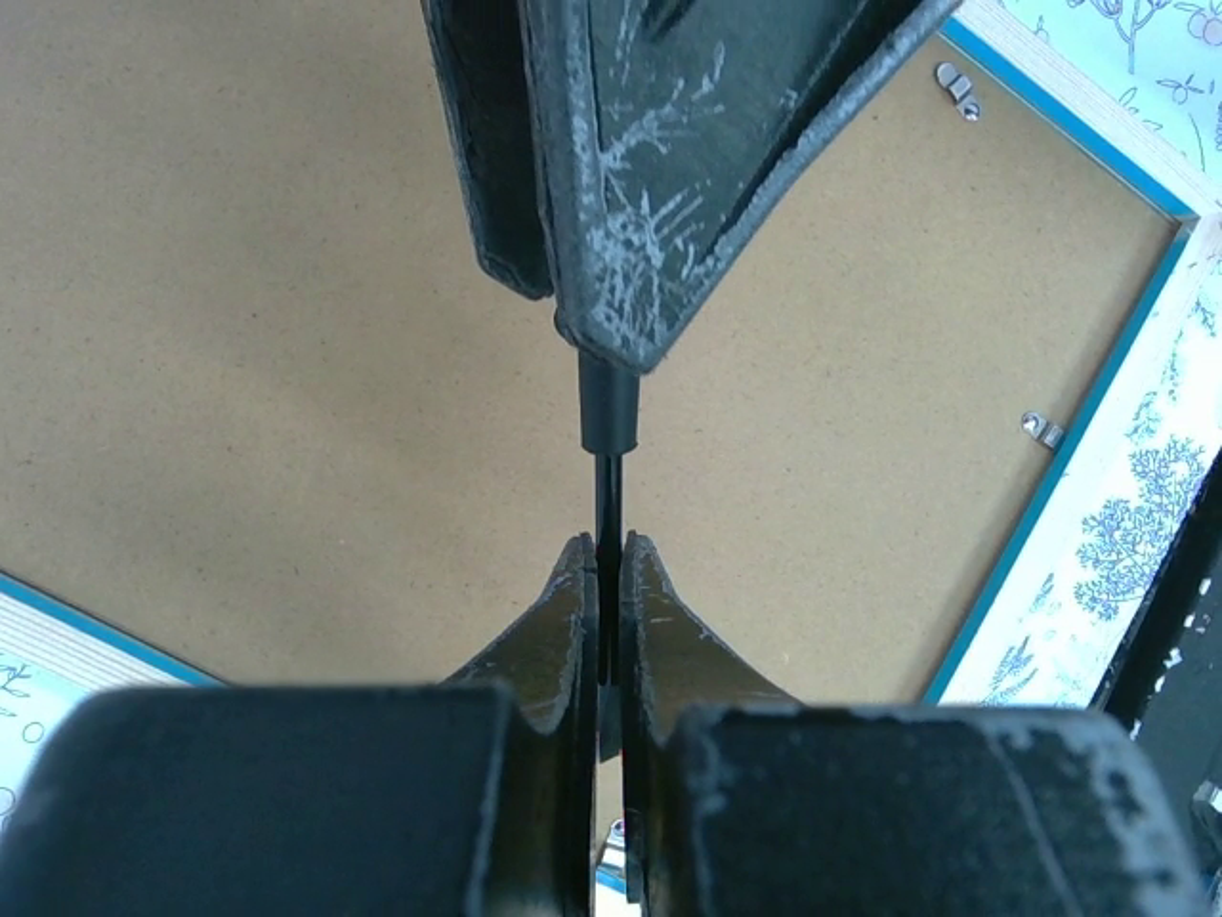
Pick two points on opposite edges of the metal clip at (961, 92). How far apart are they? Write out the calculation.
Actual size ≈ 2.3 cm
Endpoints: (941, 63), (979, 116)
Size in the image = √((979 − 941)² + (116 − 63)²) = 65 px
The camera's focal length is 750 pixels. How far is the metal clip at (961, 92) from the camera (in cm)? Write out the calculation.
Distance from the camera = focal length × actual size ÷ size in the image = 750 × 2.3 ÷ 65 = 26.5 cm
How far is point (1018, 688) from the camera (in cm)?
28.5
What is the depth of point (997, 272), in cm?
26.7
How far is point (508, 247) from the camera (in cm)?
11.6
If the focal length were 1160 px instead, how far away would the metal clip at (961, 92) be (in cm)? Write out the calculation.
Distance from the camera = focal length × actual size ÷ size in the image = 1160 × 2.3 ÷ 65 = 41.0 cm
